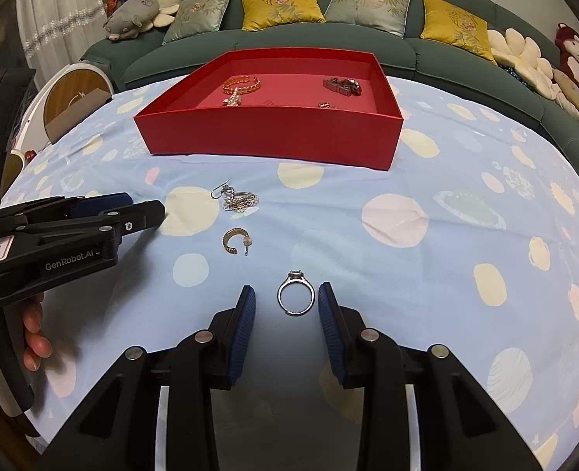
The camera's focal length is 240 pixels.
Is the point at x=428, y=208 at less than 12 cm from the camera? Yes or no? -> No
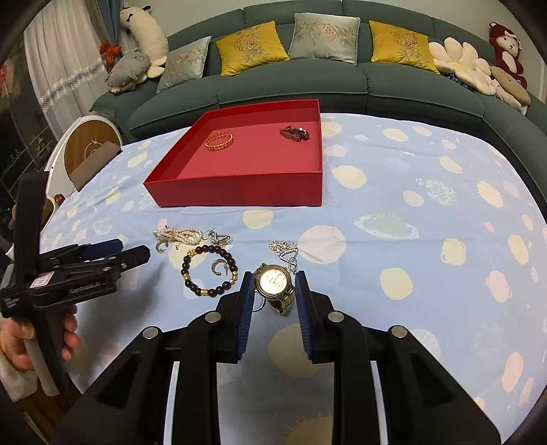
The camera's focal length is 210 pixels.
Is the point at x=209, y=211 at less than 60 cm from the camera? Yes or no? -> Yes
